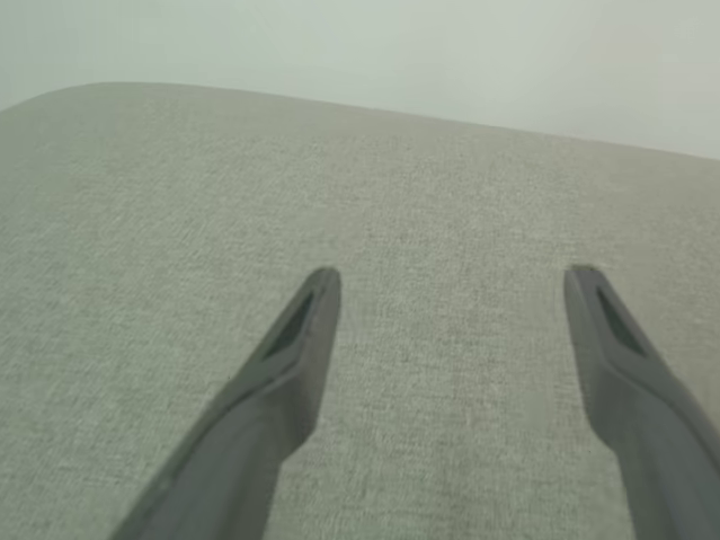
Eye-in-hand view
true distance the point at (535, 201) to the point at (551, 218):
2 cm
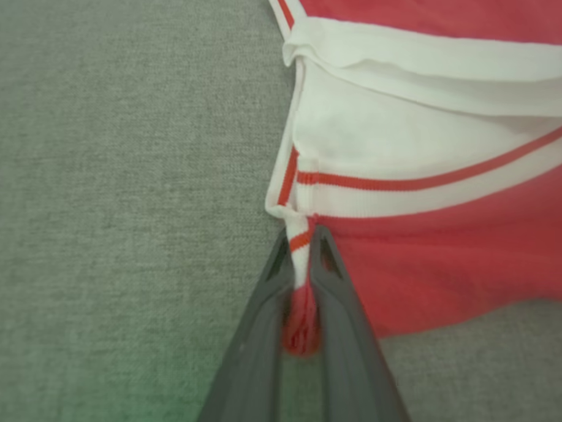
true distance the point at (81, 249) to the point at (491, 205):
14 cm
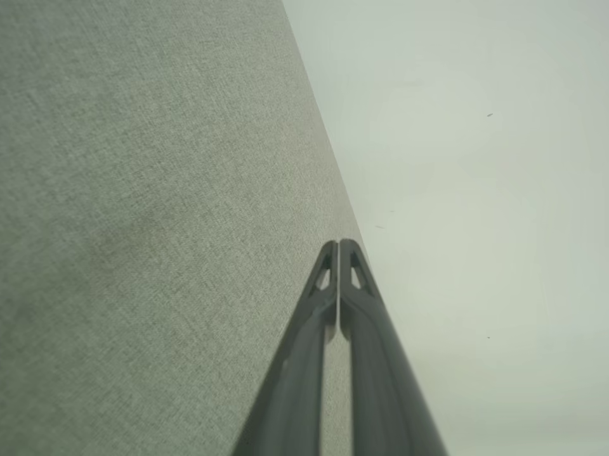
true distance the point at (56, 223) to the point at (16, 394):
7 cm
